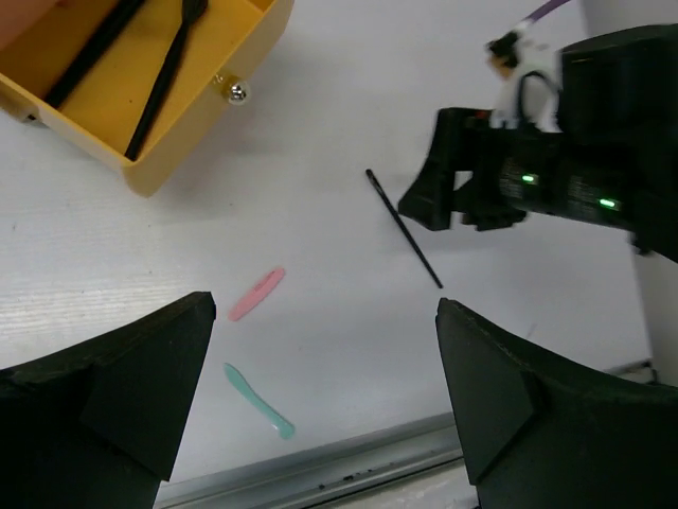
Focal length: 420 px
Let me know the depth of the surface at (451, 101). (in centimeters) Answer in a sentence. The distance between the lens and the surface at (451, 101) is 57.5 centimeters.
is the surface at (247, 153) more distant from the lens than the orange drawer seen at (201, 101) Yes.
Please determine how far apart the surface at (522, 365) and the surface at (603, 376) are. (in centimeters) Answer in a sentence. The segment joining the surface at (522, 365) and the surface at (603, 376) has a length of 1.4 centimeters.
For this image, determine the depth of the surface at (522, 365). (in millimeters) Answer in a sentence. In this image, the depth of the surface at (522, 365) is roughly 85 millimeters.
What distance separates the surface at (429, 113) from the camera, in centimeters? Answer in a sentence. Along the camera's viewing axis, the surface at (429, 113) is 56.1 centimeters out.
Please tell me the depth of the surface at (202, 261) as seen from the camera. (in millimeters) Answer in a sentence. Measured from the camera, the surface at (202, 261) is 446 millimeters away.
